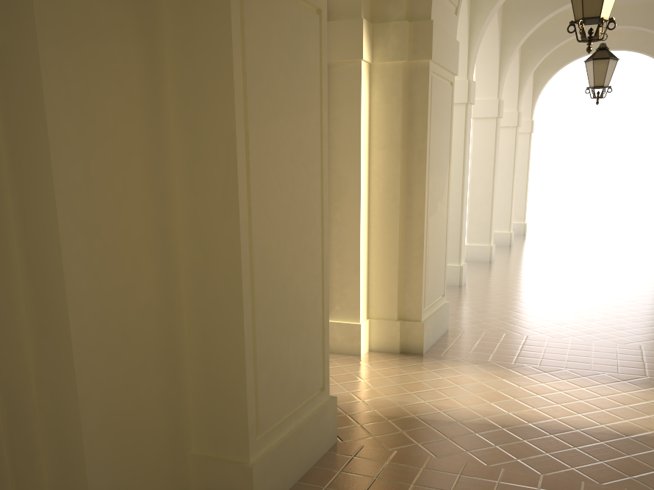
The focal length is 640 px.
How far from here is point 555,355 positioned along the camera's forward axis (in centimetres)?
816

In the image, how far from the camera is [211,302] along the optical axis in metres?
4.15

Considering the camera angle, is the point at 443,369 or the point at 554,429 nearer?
the point at 554,429

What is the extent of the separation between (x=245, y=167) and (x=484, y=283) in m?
10.4

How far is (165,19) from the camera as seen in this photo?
404 centimetres

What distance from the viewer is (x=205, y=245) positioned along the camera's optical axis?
13.5ft

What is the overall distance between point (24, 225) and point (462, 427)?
415 cm

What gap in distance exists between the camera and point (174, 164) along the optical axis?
4.14m

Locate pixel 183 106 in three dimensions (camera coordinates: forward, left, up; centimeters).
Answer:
(407, 87, 83)

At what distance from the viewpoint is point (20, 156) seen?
3.30 metres

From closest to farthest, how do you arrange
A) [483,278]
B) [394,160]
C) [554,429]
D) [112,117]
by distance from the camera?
[112,117], [554,429], [394,160], [483,278]

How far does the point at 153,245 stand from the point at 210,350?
0.78m

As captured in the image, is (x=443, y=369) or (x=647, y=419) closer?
(x=647, y=419)

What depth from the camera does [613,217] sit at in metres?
32.0

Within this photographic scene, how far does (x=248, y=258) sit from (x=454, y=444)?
2675 millimetres

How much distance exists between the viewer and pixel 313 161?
16.3 ft

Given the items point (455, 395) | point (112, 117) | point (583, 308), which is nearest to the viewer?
point (112, 117)

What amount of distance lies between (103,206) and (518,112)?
59.5 ft

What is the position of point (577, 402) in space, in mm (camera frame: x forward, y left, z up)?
(6466, -2585, -1612)

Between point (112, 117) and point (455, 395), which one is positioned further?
point (455, 395)

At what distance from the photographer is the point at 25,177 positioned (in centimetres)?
330

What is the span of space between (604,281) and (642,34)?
11862mm

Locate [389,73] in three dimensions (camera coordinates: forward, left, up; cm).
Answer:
(805, -75, 201)
